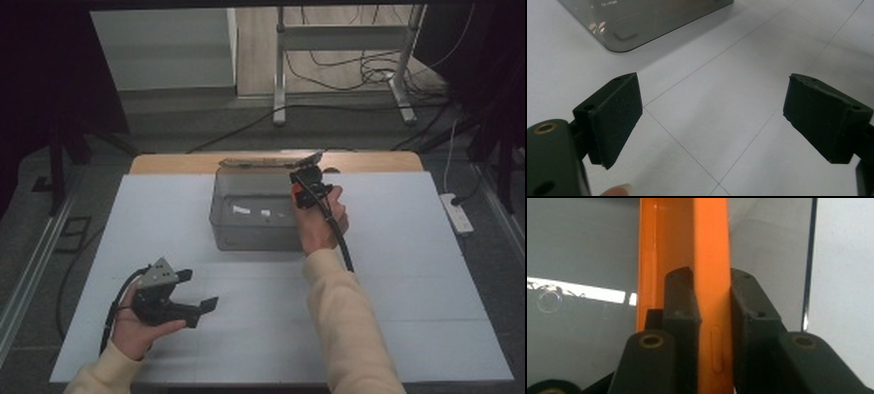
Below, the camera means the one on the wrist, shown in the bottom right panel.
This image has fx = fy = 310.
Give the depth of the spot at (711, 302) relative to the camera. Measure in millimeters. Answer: about 89 millimeters
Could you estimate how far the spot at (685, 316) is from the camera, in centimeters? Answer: about 8 centimeters
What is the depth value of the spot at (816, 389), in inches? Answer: about 2 inches
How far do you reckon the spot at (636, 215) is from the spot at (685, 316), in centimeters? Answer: about 12 centimeters
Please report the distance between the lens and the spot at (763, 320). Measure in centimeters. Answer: about 7 centimeters
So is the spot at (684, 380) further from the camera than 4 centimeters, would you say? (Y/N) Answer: Y
